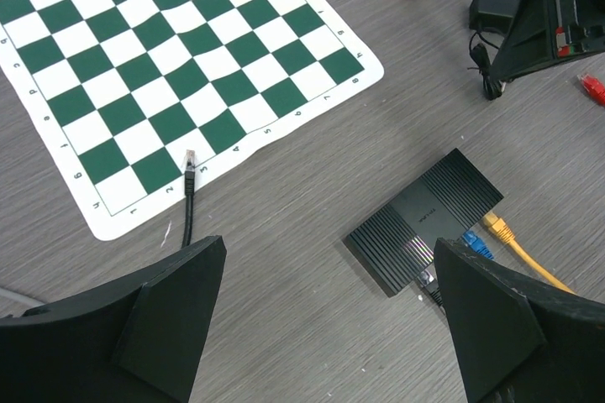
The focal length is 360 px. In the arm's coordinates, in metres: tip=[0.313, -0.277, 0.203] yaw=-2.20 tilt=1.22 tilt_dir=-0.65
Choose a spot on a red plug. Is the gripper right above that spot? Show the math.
Red plug: pixel (598, 92)
Where the gripper would land: (320, 294)
Offset right in the picture ≈ 0.303 m
Offset up in the picture ≈ 0.216 m
Picture right, in the arm's axes = (cos(yaw), sin(yaw)) = (cos(-2.20), sin(-2.20)) = (-0.589, -0.808)
Picture up, in the arm's axes = (-sin(yaw), cos(yaw)) = (0.808, -0.589)
Move = offset right × picture right + offset up × picture up = 0.303 × (-0.589, -0.808) + 0.216 × (0.808, -0.589) = (-0.004, -0.372) m
Target = tip + move = (0.313, -0.277) + (-0.004, -0.372) = (0.309, -0.649) m
Length of the move = √((-0.004)² + (-0.372)²) = 0.372 m
Lined up (within 0.02 m)? 0.372 ≥ 0.02, so no
